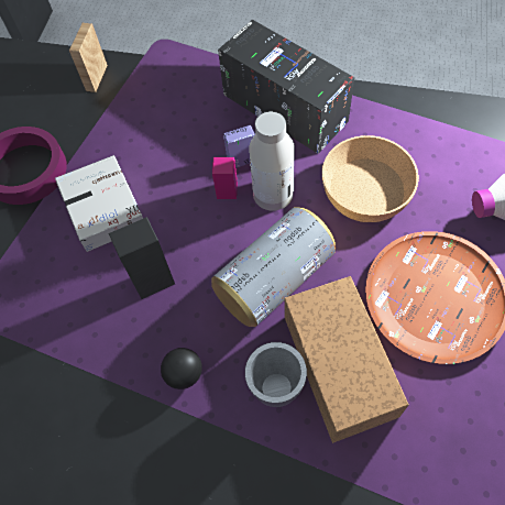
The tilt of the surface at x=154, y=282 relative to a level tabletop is 90 degrees.
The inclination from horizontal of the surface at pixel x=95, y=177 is 0 degrees.
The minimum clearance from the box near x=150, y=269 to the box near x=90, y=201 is 5 centimeters.
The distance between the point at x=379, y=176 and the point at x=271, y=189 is 14 centimeters.
